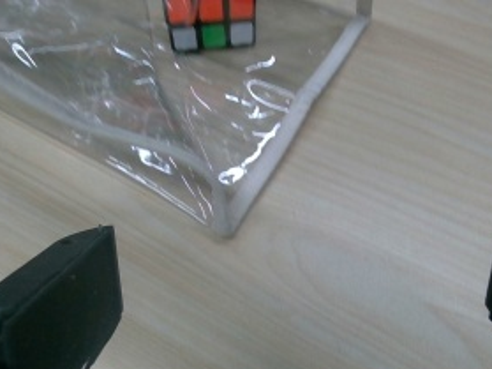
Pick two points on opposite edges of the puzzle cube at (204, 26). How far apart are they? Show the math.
Actual span ≈ 5.5 cm
Edge pixels: (168, 26), (254, 26)
Apparent span = 254 − 168 = 86 px
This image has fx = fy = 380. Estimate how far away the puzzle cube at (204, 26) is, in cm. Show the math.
Depth = focal length × actual span ÷ apparent span = 380 × 5.5 ÷ 86 = 24.3 cm
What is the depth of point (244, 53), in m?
0.259
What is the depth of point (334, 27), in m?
0.275
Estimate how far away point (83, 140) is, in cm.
22.2
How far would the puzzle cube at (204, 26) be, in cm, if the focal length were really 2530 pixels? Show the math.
Depth = focal length × actual span ÷ apparent span = 2530 × 5.5 ÷ 86 = 161.8 cm
